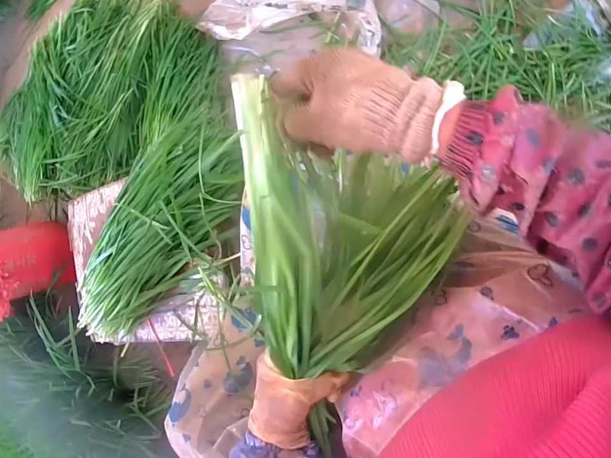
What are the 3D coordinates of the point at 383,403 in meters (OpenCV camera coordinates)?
(0.058, 0.141, 0.287)

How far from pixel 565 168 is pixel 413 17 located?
0.72 meters

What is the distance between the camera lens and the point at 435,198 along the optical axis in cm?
32.5

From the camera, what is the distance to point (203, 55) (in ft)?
2.96

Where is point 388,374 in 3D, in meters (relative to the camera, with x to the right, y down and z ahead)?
(0.065, 0.120, 0.300)

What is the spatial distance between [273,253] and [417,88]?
0.15m

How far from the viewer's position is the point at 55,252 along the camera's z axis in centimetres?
102.3

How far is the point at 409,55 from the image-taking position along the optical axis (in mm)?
768

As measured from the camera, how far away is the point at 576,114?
616mm

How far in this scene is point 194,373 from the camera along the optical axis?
0.53 meters

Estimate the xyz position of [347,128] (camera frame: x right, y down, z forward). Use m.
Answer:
(0.026, -0.066, 0.248)

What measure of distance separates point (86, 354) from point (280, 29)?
955 millimetres

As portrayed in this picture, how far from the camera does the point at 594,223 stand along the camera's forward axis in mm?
196

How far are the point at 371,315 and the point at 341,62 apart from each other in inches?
7.79

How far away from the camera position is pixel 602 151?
0.19 m

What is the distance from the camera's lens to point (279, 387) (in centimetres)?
33.4

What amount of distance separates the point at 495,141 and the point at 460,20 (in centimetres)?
69.6
